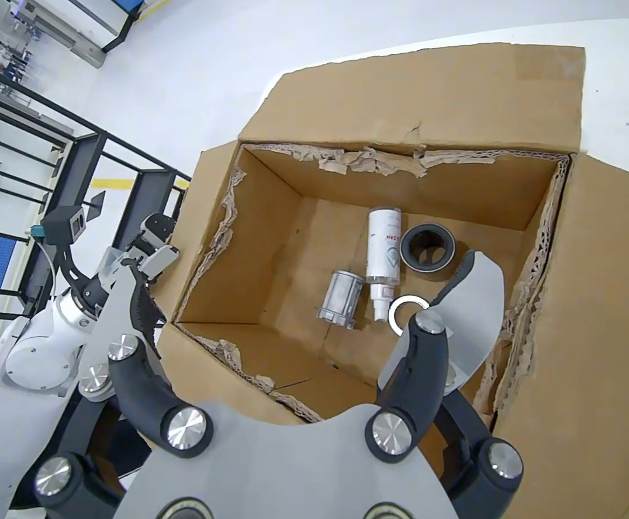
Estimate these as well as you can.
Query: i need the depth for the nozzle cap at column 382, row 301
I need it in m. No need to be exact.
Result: 0.34 m
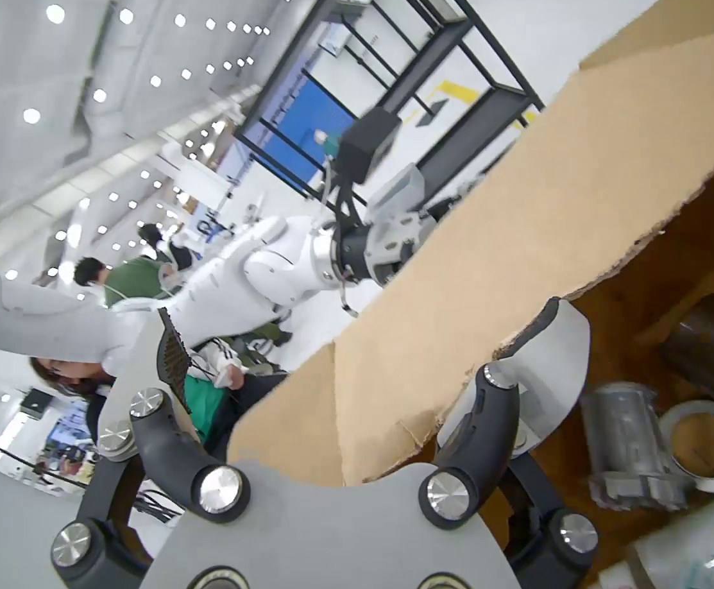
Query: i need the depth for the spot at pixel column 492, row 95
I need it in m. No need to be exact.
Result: 1.14 m
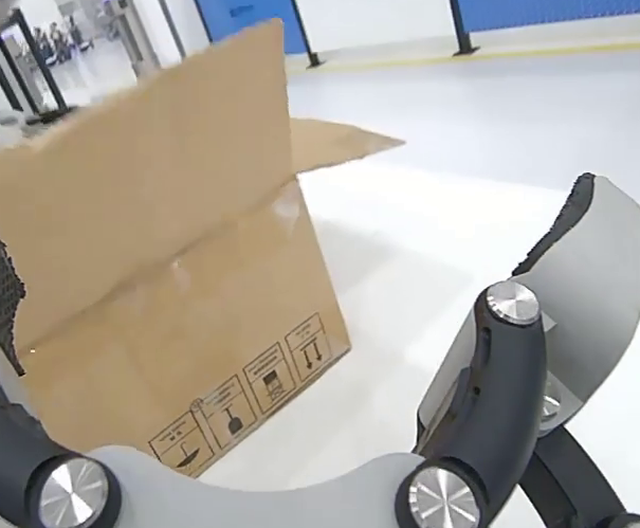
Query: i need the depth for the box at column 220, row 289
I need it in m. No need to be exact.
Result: 0.34 m
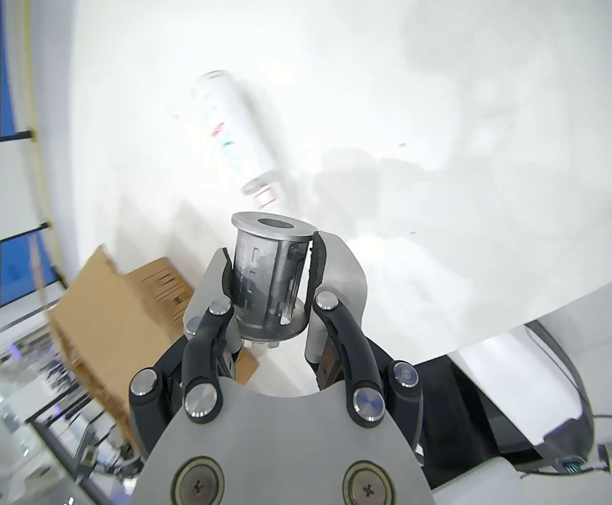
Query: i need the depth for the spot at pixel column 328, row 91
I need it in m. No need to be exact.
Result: 0.16 m
